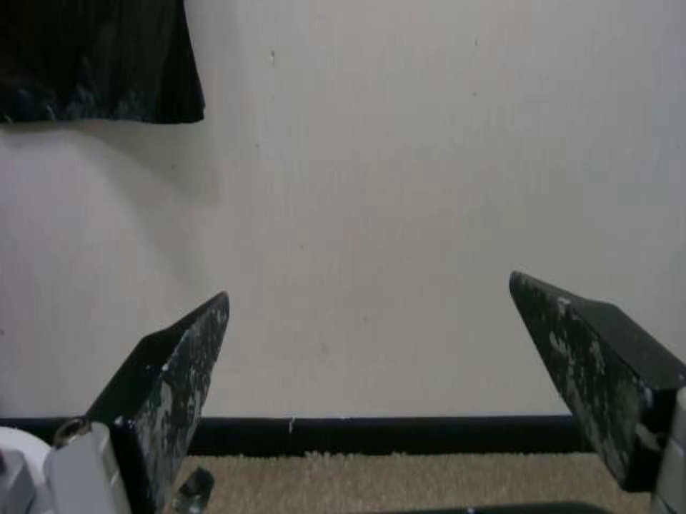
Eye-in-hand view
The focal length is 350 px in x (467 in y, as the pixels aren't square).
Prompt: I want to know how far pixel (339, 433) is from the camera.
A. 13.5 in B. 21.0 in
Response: B

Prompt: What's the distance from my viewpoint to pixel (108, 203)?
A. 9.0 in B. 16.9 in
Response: B

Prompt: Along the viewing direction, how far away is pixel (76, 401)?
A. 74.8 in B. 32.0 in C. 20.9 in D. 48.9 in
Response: C

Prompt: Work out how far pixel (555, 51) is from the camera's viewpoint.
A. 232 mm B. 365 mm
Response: B

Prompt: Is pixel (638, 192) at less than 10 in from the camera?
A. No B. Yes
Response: A

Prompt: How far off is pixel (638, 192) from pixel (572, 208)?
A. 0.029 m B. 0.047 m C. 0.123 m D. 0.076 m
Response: D

